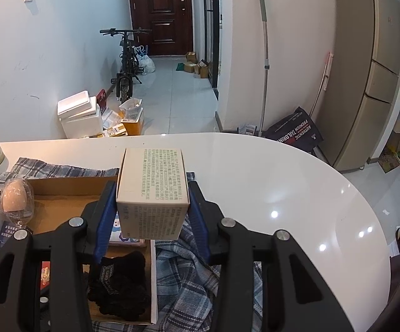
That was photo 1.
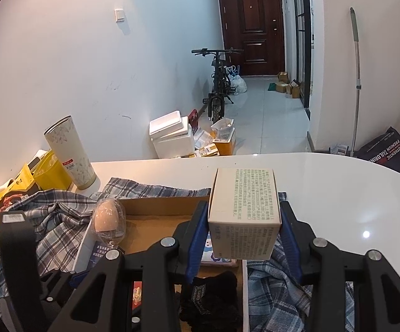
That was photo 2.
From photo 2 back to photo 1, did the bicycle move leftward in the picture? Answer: yes
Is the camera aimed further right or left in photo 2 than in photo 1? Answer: left
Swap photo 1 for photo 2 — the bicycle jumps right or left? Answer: right
